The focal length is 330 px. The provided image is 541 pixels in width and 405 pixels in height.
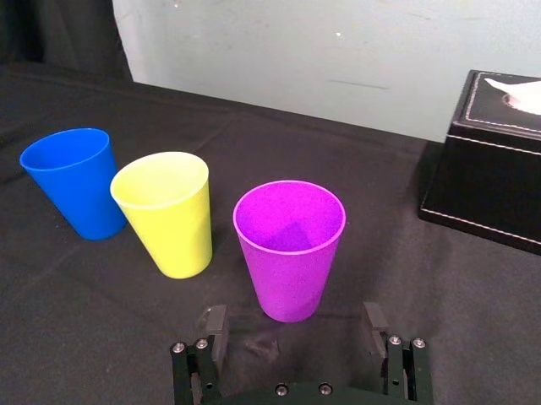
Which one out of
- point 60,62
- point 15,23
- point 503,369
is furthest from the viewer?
point 60,62

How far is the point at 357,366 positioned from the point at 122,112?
1.538ft

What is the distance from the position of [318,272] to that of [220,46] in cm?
73.7

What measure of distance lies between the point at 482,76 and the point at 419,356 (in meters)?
0.280

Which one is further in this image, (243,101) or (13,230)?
(243,101)

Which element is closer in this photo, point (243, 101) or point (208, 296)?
point (208, 296)

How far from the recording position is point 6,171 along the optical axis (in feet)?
1.256

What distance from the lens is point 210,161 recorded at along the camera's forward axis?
387 mm

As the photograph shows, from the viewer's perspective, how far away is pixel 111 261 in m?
0.274

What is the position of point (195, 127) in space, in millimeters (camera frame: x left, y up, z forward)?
(106, 109, 450)

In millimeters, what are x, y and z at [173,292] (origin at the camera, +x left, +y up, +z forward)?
(75, -63, 249)

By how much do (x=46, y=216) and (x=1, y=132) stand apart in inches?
9.36

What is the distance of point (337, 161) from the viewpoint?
0.378 m

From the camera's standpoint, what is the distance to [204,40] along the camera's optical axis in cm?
78.9

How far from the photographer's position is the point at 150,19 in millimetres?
831

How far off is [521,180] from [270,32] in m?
0.605

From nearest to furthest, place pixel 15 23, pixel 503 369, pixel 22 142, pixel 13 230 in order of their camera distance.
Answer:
pixel 503 369, pixel 13 230, pixel 22 142, pixel 15 23

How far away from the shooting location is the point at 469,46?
0.541m

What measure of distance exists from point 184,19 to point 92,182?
68.4 centimetres

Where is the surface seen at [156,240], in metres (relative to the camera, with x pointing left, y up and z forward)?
(0.078, -0.022, 0.222)

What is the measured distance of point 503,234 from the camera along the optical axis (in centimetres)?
27.2

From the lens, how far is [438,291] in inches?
9.63

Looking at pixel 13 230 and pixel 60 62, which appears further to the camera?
pixel 60 62
